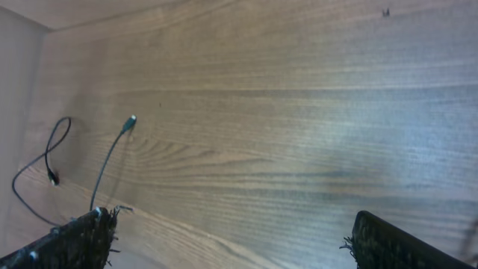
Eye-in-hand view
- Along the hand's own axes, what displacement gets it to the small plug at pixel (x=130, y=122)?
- Left by 8.0in, down by 4.0in and forward by 13.8in
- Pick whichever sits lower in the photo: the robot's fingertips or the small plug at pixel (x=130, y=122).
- The robot's fingertips
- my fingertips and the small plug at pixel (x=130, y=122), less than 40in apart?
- Yes
